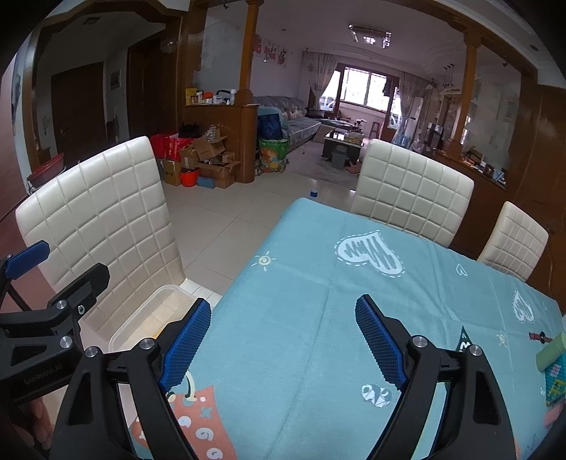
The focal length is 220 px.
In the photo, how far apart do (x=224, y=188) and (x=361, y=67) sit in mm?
5008

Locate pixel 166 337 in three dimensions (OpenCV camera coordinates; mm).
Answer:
(-49, 41, 75)

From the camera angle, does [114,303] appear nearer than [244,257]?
Yes

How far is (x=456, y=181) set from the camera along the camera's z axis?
1.666 feet

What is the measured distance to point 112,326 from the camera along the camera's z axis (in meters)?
0.435

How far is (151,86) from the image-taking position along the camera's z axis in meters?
2.160

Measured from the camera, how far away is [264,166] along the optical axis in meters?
2.567

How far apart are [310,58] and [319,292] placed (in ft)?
20.445

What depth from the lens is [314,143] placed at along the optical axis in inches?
158.59

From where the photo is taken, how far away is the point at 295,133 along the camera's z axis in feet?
10.449

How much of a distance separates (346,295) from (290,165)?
2778 mm

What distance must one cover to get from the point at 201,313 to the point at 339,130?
473.9 centimetres

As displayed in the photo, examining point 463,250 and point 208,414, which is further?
point 463,250

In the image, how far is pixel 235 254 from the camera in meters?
1.499

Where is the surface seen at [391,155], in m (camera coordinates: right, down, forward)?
(0.328, -0.257, 0.566)

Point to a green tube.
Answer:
[552,350]

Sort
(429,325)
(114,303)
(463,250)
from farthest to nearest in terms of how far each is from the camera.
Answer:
(463,250), (114,303), (429,325)

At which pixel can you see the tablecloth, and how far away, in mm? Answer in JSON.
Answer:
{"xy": [318, 301], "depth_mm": 350}

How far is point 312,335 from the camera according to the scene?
300 mm
